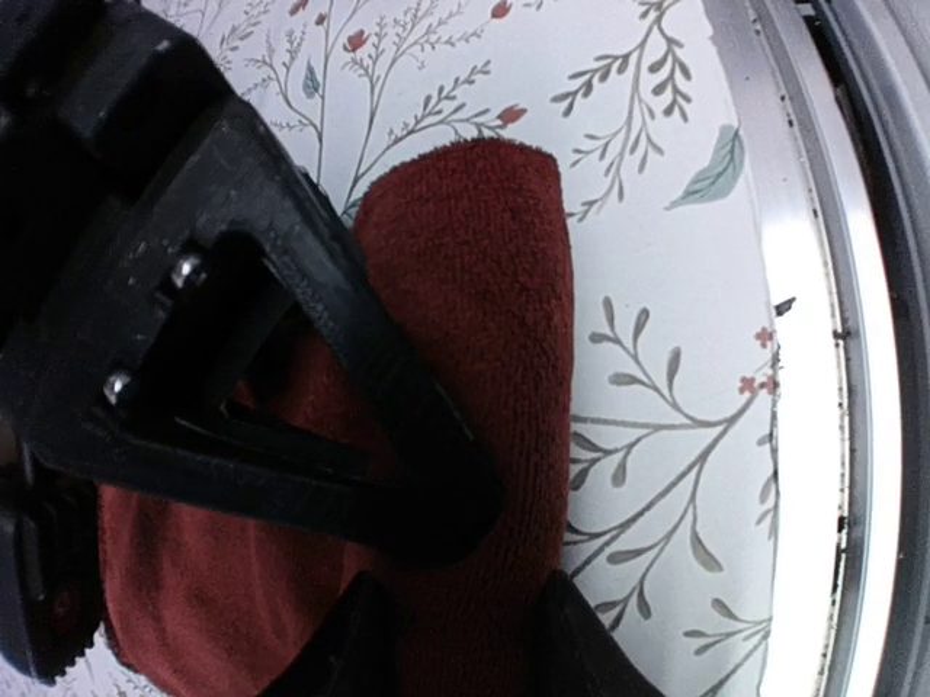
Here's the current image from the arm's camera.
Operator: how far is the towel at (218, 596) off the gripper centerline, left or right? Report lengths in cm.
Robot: The lateral shift required before the jaws line up with the towel at (218, 596) is 7.6 cm to the left.
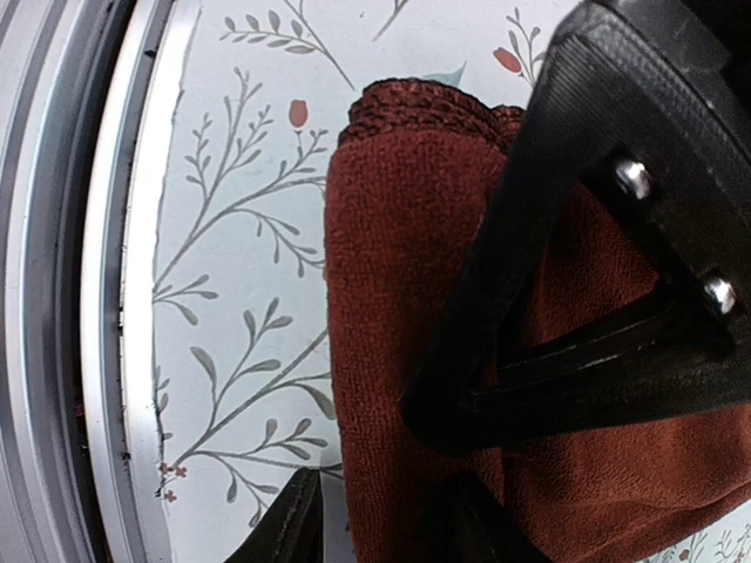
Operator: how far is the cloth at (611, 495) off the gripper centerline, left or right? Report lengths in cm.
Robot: The lateral shift required before the jaws line up with the cloth at (611, 495) is 7.6 cm to the right.
